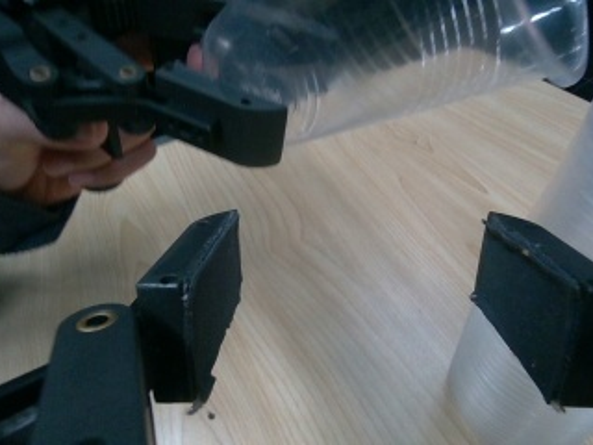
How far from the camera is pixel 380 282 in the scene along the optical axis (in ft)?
0.930

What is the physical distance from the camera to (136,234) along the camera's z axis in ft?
1.129

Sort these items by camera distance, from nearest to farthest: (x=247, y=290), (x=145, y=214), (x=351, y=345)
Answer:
(x=351, y=345)
(x=247, y=290)
(x=145, y=214)

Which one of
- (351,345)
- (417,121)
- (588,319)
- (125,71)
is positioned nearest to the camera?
(588,319)

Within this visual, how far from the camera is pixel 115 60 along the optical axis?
0.124 meters

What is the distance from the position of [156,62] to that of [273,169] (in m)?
0.208

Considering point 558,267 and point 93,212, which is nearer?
point 558,267

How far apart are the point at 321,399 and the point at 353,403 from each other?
0.72 inches

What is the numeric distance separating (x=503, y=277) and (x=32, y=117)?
0.454ft

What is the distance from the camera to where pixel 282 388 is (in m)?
0.239

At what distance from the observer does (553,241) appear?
82 millimetres

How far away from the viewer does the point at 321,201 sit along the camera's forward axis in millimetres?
349

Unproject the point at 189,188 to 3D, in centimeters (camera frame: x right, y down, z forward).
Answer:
(-9.8, -3.2, 37.9)

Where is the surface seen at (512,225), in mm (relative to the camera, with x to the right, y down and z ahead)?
(50, 1, 91)

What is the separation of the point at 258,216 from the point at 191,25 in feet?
0.635

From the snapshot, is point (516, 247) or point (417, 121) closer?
point (516, 247)

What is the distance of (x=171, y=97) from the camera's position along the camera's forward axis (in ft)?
0.403

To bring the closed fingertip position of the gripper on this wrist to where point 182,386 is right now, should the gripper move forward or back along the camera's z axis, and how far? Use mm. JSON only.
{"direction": "back", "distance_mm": 34}

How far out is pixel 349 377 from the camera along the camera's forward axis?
9.41 inches

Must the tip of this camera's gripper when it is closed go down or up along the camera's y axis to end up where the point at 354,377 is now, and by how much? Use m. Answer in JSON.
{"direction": "down", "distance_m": 0.086}

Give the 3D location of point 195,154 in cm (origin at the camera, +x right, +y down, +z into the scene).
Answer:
(-10.2, -6.9, 41.5)

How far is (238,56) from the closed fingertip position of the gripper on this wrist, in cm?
6.5

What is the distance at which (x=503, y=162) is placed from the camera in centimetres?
36.1

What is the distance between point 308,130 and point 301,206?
222mm

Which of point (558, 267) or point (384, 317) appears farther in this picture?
point (384, 317)

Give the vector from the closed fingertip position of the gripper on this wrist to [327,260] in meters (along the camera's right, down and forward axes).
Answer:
(0.008, 0.022, 0.191)

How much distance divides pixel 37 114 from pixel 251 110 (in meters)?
0.061
